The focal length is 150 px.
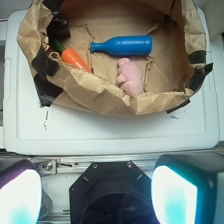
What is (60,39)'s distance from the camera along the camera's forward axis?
0.933 ft

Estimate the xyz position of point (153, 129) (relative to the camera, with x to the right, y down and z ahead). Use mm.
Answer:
(79, 33, 302)

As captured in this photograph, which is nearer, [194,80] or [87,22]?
[194,80]

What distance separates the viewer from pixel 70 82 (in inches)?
7.44

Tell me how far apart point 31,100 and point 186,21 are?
0.286m

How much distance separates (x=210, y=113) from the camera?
313 mm

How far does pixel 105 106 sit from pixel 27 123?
0.571ft

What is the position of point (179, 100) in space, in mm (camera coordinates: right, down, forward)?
(87, -14, 209)

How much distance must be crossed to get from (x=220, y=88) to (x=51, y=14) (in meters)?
0.336

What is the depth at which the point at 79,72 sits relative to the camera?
184 millimetres

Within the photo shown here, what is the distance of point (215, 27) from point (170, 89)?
15.2cm

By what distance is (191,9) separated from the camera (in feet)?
0.692

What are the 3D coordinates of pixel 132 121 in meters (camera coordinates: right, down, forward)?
(0.038, 0.019, 0.298)

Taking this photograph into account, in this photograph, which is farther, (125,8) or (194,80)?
(125,8)

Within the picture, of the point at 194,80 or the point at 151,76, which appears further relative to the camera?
the point at 151,76

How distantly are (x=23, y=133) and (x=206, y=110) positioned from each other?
35.7cm

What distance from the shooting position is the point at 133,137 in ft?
0.971

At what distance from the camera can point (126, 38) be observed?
283 millimetres

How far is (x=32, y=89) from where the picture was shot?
0.928ft

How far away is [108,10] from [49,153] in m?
0.299

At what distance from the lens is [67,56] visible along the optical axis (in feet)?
0.881
